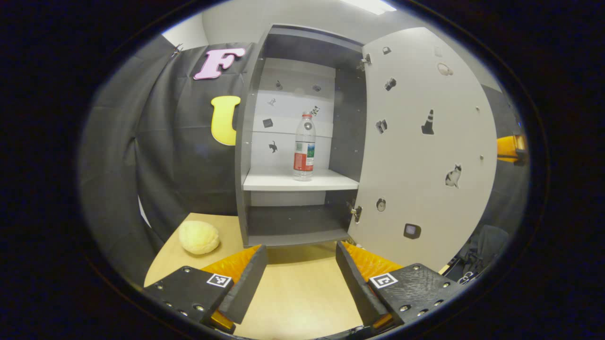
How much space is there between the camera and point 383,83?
0.319 metres

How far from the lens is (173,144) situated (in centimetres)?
60.9

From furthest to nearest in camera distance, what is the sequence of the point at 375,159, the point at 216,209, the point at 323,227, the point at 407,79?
the point at 216,209
the point at 323,227
the point at 375,159
the point at 407,79

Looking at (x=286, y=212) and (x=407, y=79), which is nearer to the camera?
(x=407, y=79)

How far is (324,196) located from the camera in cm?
77.5

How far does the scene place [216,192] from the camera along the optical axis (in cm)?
75.4

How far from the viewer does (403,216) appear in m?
0.281

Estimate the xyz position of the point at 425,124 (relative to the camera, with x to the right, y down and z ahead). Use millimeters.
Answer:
(261, -116, 222)

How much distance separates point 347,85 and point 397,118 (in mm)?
348

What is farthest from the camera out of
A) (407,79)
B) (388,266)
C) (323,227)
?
(323,227)

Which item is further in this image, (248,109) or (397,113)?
(248,109)

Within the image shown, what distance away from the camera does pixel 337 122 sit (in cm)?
62.2

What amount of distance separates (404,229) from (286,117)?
2.089 ft

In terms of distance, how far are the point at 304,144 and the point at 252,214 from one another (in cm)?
41.5

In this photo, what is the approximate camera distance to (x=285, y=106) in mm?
610

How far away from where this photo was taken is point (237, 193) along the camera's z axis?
371 millimetres

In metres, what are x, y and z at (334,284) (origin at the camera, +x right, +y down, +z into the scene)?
(0.123, 0.464, 0.399)

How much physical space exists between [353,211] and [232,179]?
639 millimetres

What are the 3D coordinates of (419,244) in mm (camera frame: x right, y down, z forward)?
(260, 178, 219)

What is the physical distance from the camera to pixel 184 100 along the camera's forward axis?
1.928 feet

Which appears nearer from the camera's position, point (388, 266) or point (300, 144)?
point (388, 266)

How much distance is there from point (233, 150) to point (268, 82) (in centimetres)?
43.4

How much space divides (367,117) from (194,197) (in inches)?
37.43
